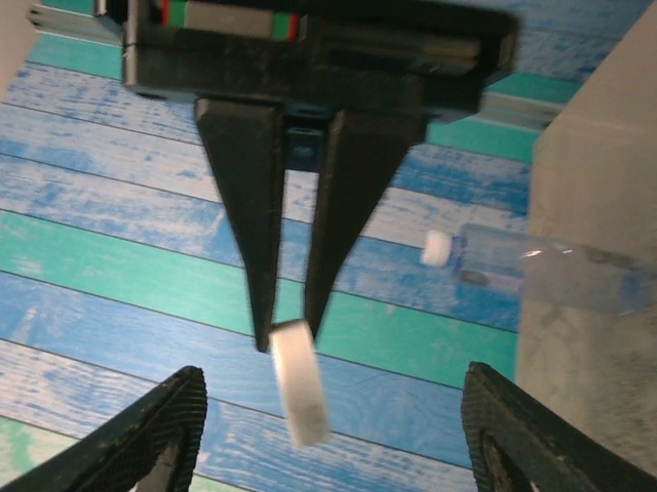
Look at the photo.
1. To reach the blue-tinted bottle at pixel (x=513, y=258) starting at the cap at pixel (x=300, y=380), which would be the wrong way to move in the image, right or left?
left
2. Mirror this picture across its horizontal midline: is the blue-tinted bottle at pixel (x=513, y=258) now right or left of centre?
right
